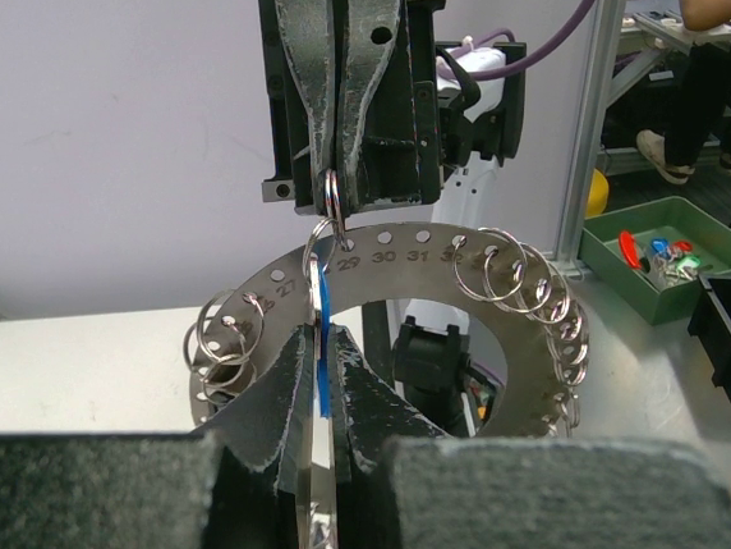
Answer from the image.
Q1. Do you think the point at (592, 384) or the point at (676, 156) is closer to the camera?
A1. The point at (592, 384) is closest.

Q2. Do you think the green bin at (677, 296) or the point at (386, 193) is closer to the camera?
A2. The point at (386, 193) is closest.

Q3. Do you think the point at (690, 227) or the point at (649, 30) is closer to the camera?
A3. The point at (690, 227) is closest.

Q4. Give me the depth of the point at (200, 192). (Unit: inches)
A4. Maybe 32.3 in.

Q5. What depth does the camera see the point at (220, 243) at? (Unit: inches)
A5. About 34.4 in from the camera.

Q6. how far is it the point at (676, 156) to the point at (386, 193)
(Unit: inches)
A6. I get 99.4 in.

Q7. Can you measure the point at (649, 30) to the green bin at (677, 296)? (Unit: inches)
A7. About 64.3 in.

Q8. how far between the point at (200, 192) and the point at (220, 243)
(Unit: inches)
A8. Roughly 3.7 in.

